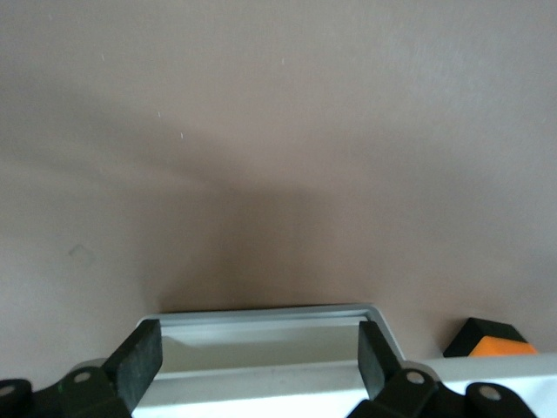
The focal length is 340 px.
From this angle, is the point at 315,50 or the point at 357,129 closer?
the point at 315,50

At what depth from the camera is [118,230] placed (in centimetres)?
34.4

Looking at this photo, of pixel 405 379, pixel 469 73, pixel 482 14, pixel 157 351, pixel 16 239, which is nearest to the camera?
pixel 405 379

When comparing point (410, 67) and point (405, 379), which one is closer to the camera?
point (405, 379)

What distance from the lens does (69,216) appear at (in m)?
0.333

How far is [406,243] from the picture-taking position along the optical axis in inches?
14.85

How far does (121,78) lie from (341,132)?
7.68 inches

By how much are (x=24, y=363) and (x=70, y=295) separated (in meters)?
0.137

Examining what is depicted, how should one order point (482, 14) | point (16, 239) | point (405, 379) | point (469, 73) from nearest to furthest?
point (405, 379) < point (482, 14) < point (469, 73) < point (16, 239)

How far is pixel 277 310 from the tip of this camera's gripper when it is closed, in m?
0.245

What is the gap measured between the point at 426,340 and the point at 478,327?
6.8 centimetres

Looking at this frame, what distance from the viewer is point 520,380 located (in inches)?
9.70

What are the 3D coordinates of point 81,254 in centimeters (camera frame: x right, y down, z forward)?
(-21.2, 4.5, 35.5)

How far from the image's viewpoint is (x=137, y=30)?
0.262 meters

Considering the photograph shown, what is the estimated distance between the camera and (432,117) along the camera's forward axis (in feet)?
1.020

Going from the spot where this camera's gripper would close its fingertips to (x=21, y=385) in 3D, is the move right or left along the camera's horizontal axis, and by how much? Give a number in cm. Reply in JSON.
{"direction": "left", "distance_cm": 6.6}

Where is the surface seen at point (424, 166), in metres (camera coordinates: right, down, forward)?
(0.142, -0.046, 0.334)

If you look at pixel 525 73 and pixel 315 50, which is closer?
pixel 315 50

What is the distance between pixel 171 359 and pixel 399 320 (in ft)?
0.937

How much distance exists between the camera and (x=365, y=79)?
292 mm

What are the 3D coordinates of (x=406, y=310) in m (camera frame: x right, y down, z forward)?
(0.158, 0.124, 0.427)

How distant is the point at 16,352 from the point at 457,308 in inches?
21.88

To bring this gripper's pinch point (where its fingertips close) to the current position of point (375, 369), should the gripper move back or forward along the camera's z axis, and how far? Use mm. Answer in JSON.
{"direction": "back", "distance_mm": 40}

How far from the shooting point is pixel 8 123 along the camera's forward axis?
28.8 centimetres

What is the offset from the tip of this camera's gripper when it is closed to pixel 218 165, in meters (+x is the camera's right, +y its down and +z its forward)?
(-0.049, -0.107, 0.155)

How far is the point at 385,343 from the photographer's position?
0.428ft

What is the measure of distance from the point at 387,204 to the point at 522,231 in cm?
16.9
